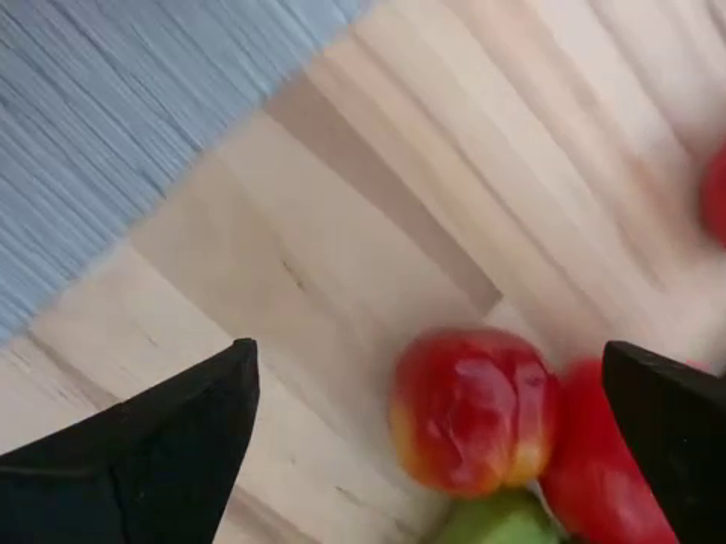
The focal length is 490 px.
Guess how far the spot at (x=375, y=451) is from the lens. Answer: 20.9 cm
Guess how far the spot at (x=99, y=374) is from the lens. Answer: 18.7 cm
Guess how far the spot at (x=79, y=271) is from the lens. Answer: 18.3 cm
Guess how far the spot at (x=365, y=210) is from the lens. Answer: 19.9 cm
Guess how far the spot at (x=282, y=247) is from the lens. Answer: 19.4 cm
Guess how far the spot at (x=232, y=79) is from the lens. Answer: 18.6 cm
